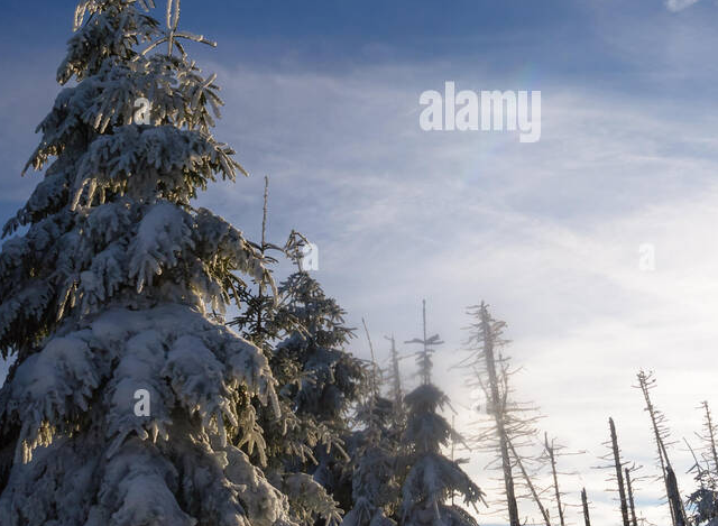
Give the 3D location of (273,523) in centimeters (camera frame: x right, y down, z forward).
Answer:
(-99, 318, 1019)

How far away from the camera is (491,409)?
129ft

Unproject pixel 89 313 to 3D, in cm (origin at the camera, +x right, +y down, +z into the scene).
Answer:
(-346, 59, 1079)

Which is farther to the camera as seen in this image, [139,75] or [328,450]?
[328,450]

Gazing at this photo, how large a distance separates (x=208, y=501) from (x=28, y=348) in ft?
15.0

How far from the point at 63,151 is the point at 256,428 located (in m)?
5.94

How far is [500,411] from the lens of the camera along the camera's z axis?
38455 mm

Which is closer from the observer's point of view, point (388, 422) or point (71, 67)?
point (71, 67)

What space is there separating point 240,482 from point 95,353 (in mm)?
2396

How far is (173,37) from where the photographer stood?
41.3ft

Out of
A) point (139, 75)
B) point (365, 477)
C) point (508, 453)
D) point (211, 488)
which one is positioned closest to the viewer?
point (211, 488)

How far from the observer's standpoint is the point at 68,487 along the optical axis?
1011 centimetres

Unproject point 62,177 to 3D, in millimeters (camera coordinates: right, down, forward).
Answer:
(-4793, -1477, 13289)

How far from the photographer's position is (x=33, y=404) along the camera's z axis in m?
9.45

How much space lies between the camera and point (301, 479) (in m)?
13.4

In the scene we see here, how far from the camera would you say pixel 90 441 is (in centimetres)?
1044

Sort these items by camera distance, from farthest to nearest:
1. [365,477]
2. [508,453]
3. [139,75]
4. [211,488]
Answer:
[508,453] > [365,477] > [139,75] > [211,488]

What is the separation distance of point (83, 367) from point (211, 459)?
6.37 feet

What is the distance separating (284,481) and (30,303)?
4919 millimetres

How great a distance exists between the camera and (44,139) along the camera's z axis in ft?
43.0

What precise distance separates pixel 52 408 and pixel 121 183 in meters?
3.54

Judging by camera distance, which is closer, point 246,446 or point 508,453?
point 246,446

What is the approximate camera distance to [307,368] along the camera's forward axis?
853 inches
